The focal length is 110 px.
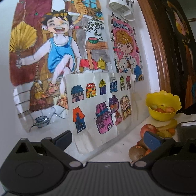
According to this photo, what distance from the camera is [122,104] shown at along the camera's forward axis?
0.48 metres

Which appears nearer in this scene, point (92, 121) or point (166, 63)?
point (92, 121)

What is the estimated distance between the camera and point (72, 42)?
33.3cm

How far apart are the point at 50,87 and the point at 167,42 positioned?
2.647 feet

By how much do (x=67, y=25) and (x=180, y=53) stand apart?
3.117ft

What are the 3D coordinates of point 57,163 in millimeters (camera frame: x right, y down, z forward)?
(-26, 39, 56)

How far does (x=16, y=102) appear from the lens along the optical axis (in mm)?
227

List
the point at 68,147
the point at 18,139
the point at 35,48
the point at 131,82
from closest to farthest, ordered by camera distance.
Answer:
the point at 18,139 < the point at 35,48 < the point at 68,147 < the point at 131,82

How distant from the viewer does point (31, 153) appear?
0.206 feet

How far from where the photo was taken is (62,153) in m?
0.07

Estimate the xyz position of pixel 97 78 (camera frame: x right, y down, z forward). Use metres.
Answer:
(-0.002, -0.067, 0.388)

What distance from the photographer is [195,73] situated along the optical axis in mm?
880

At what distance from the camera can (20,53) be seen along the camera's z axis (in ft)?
0.74

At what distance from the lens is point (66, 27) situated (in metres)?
0.31

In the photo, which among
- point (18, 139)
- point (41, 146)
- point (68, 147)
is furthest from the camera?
point (68, 147)

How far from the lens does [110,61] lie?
1.470 feet

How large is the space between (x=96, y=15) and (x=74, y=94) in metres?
0.36

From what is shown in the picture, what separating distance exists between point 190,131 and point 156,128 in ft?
0.59

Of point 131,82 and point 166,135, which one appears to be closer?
point 166,135

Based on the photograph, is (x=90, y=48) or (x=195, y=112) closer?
(x=90, y=48)

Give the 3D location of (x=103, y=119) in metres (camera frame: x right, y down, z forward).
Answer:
(0.018, 0.078, 0.408)

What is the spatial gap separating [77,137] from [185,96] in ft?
3.15

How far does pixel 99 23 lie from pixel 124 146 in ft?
1.71
